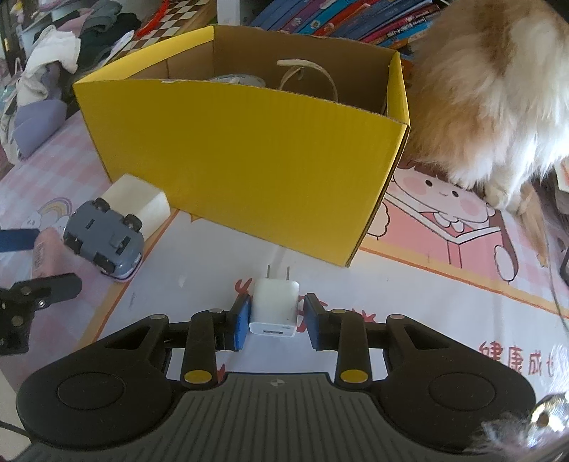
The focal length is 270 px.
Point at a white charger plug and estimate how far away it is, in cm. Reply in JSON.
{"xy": [273, 316], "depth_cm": 13.1}
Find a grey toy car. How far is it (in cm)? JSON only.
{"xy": [109, 239], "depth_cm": 15.1}
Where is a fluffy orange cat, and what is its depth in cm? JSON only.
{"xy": [479, 108], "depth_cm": 17.5}
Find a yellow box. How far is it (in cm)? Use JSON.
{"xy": [291, 169], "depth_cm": 13.8}
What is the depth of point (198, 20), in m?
0.388
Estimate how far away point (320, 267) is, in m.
0.191
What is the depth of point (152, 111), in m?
0.137
